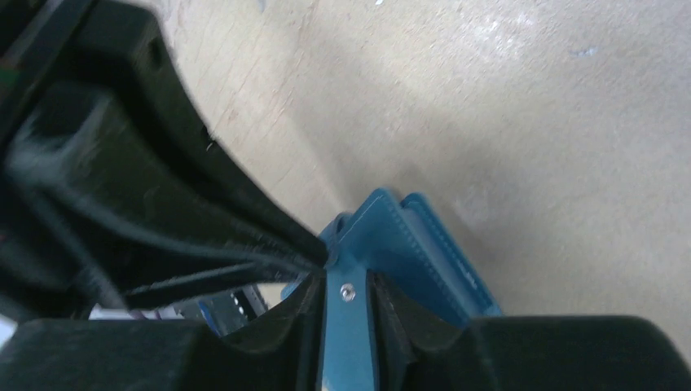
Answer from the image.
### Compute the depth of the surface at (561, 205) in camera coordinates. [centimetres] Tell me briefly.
The surface at (561, 205) sits 12.2cm from the camera.

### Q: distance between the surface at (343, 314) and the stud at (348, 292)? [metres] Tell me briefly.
The segment joining the surface at (343, 314) and the stud at (348, 292) has a length of 0.013m.

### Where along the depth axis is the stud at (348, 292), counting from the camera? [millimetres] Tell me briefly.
Seen from the camera, the stud at (348, 292) lies at a depth of 168mm.

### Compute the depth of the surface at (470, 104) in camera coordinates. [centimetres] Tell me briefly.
From the lens, the surface at (470, 104) is about 13.9cm away.

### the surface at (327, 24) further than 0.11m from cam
Yes

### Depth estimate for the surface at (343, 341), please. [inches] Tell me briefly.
Measured from the camera, the surface at (343, 341) is 7.0in away.

